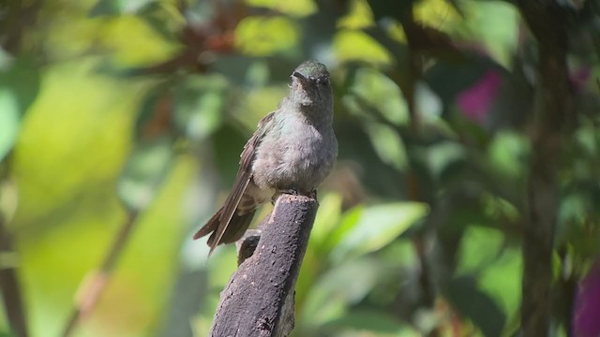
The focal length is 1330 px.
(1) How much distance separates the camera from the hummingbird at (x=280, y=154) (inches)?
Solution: About 20.4 inches.
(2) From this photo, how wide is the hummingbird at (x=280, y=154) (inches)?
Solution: About 1.3 inches.
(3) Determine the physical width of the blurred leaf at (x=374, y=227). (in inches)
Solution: About 0.8 inches.
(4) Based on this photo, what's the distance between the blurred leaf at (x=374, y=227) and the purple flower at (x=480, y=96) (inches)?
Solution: About 8.0 inches.
